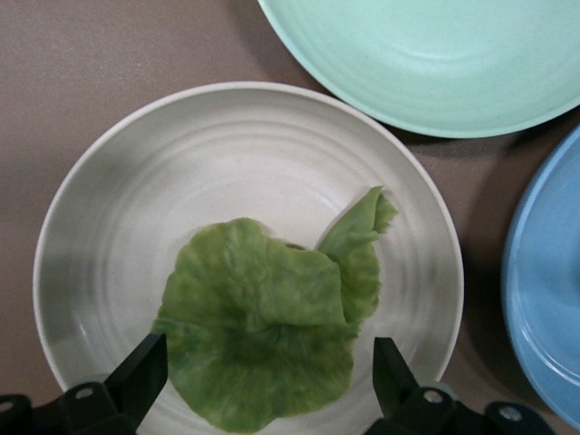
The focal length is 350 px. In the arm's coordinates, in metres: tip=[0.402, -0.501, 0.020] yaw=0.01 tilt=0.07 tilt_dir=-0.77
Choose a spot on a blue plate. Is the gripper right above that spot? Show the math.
Blue plate: at (542, 249)
Where the gripper would land: (271, 339)
Error right in the picture ≈ 0.145 m
Error up in the picture ≈ 0.042 m
Picture right, in the arm's axes = (cos(yaw), sin(yaw)) = (cos(0.01), sin(0.01)) = (1.000, 0.010)
Picture up, in the arm's axes = (-sin(yaw), cos(yaw)) = (-0.010, 1.000)
Move = error right × picture right + error up × picture up = 0.145 × (1.000, 0.010) + 0.042 × (-0.010, 1.000) = (0.145, 0.043) m
New position = tip + move = (0.402, -0.501) + (0.145, 0.043) = (0.547, -0.458) m
Distance to move = √(0.145² + 0.043²) = 0.151 m
Lined up (within 0.02 m)? 0.151 ≥ 0.02, so no
